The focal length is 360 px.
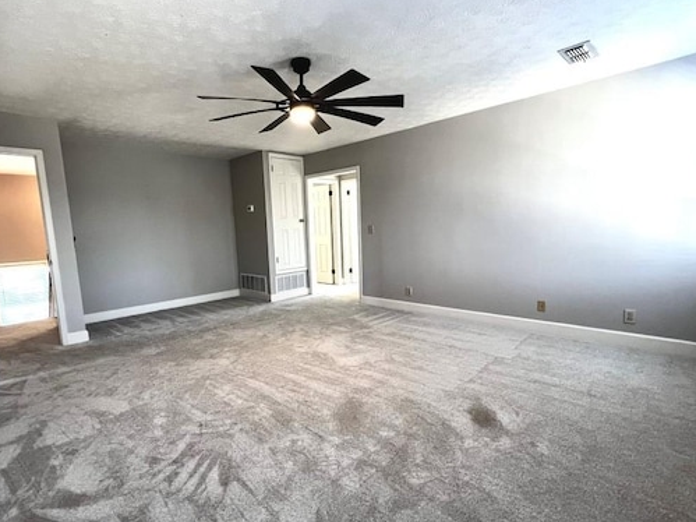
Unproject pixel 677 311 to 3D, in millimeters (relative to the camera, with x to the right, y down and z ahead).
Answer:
(2958, 471, 3397)

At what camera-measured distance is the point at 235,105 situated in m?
3.71

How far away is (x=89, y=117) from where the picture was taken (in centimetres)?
393

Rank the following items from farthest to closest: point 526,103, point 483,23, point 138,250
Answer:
point 138,250
point 526,103
point 483,23

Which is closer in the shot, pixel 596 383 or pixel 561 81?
pixel 596 383

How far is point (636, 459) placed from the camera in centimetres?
198

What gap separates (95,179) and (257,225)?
8.10ft

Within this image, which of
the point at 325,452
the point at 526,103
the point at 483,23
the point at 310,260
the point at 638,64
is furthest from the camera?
the point at 310,260

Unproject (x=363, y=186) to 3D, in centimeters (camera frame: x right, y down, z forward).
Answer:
(22, -115, 566)

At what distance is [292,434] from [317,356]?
1344 mm

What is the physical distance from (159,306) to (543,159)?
580 cm

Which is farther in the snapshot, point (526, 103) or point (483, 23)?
point (526, 103)

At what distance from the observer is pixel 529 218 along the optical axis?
417 centimetres

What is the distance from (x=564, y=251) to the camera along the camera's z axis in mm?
3958

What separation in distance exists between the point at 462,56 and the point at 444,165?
1.89 metres

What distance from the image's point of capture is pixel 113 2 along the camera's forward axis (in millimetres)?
2003

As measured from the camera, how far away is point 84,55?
2.55 metres

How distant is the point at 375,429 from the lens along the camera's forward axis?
7.43 ft

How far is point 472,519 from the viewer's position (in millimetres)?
1567

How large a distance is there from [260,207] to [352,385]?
417 cm

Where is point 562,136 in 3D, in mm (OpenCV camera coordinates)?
(2194, -1273, 3872)

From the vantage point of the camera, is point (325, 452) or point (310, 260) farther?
point (310, 260)

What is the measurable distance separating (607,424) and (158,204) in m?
6.20
